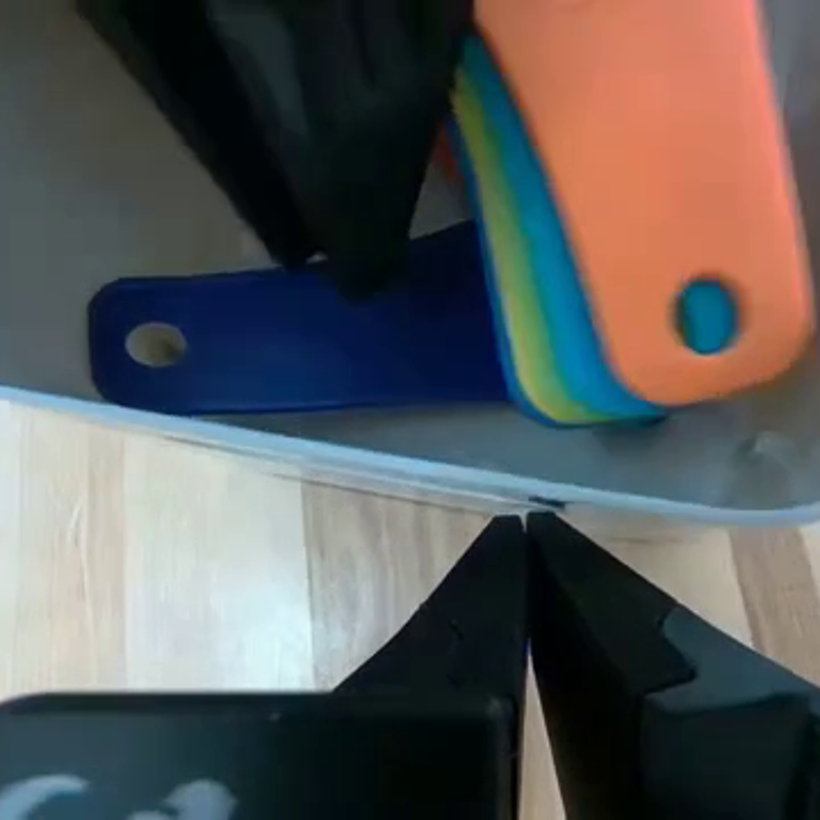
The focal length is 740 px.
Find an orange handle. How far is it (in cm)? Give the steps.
Position in the image: (641, 83)
Opposite edges: (559, 206), (789, 159)
Apparent size = sqrt((789 - 559)^2 + (206 - 159)^2) = 235 px
Physical size ≈ 2.9 cm
Depth = focal length * physical size / apparent size = 740 * 2.9 / 235 = 9.1 cm
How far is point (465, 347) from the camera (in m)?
0.138
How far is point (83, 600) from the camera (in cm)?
16.7
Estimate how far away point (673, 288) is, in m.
0.097
